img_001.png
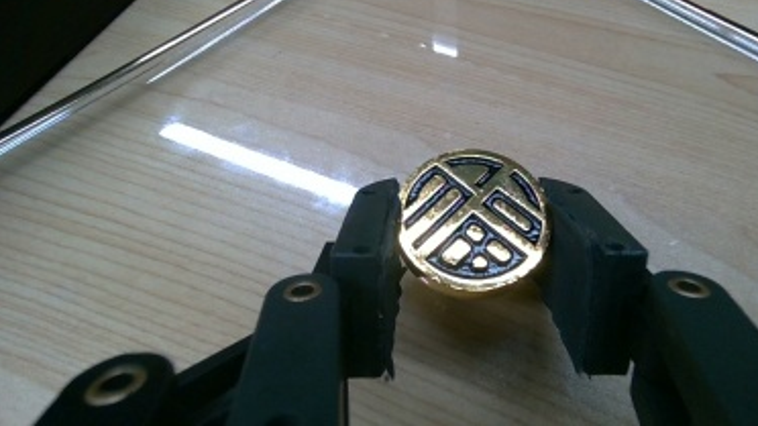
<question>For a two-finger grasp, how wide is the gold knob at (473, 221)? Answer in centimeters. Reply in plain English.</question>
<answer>Measured across, the gold knob at (473, 221) comes to 2.8 centimetres.</answer>
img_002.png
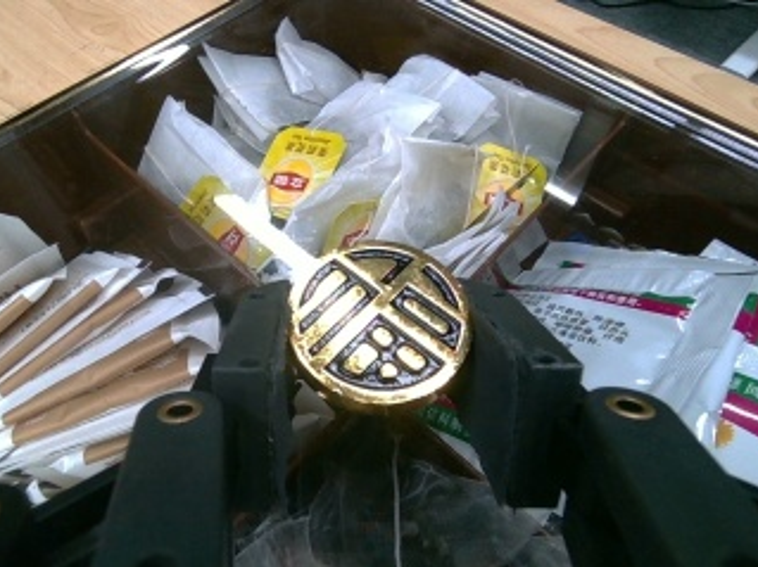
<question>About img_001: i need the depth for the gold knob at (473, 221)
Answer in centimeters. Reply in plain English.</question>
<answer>Measured from the camera, the gold knob at (473, 221) is 8.6 centimetres away.</answer>
